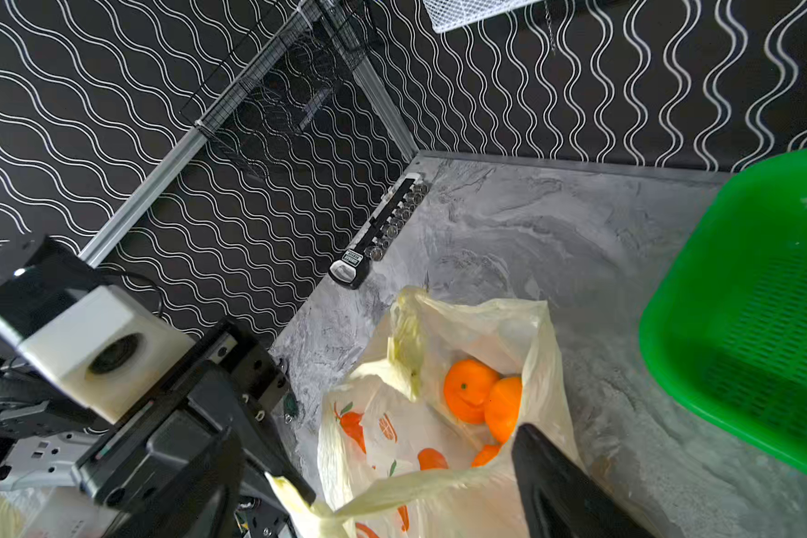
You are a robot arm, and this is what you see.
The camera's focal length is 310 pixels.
**Taking min over x of the image's centre point and the green basket at (x=738, y=319), which would be picked, the object or the centre?**
the centre

**For someone behind the camera facing the same way, is the green basket at (x=738, y=319) on their right-hand side?**
yes

